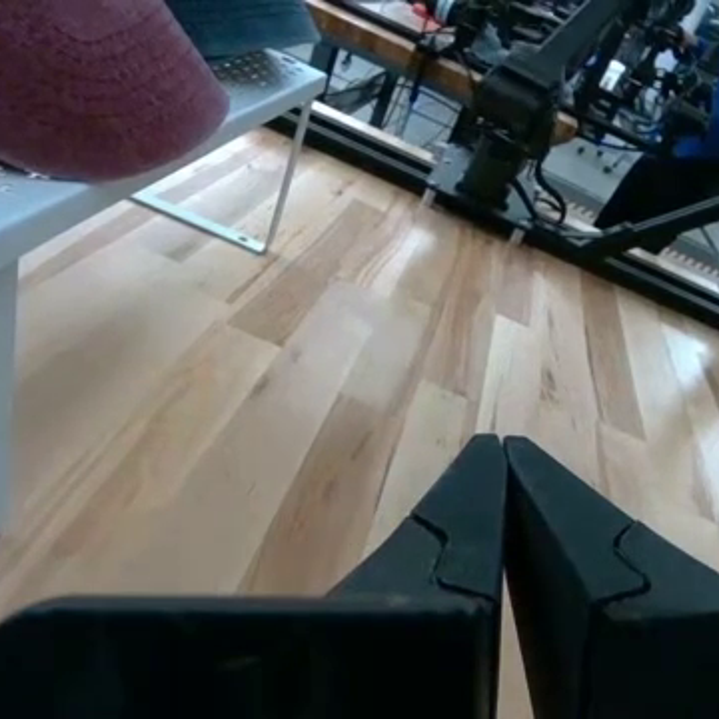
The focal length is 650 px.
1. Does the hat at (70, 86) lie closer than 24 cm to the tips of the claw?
Yes
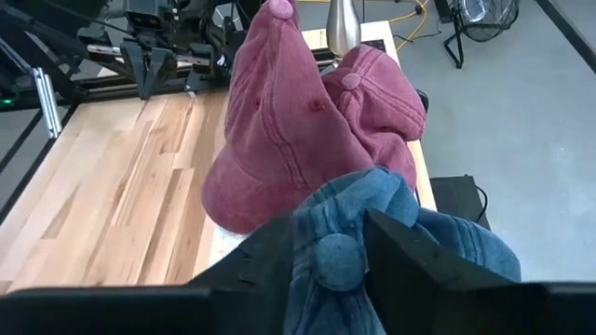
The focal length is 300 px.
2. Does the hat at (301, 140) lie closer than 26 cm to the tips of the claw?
Yes
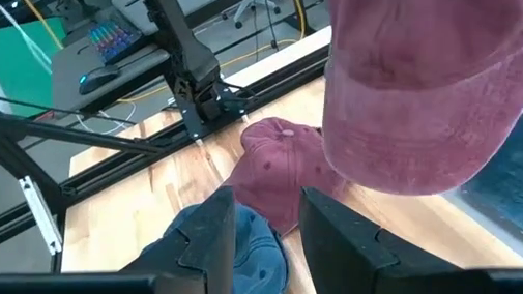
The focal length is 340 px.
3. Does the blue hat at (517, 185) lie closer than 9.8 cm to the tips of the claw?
No
